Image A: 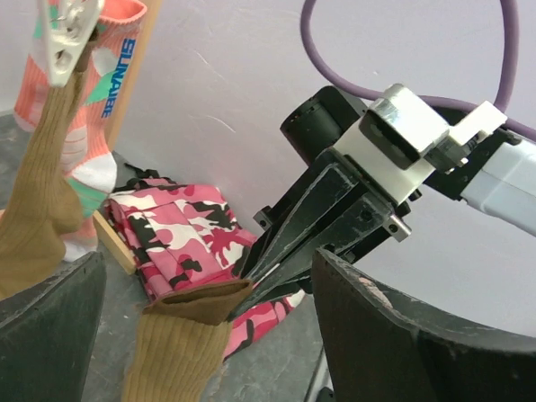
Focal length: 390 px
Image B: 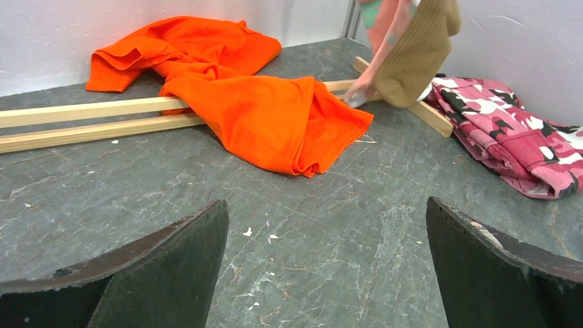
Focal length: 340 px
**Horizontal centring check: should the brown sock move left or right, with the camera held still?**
Left

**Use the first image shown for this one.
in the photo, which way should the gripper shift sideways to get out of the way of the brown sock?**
Right

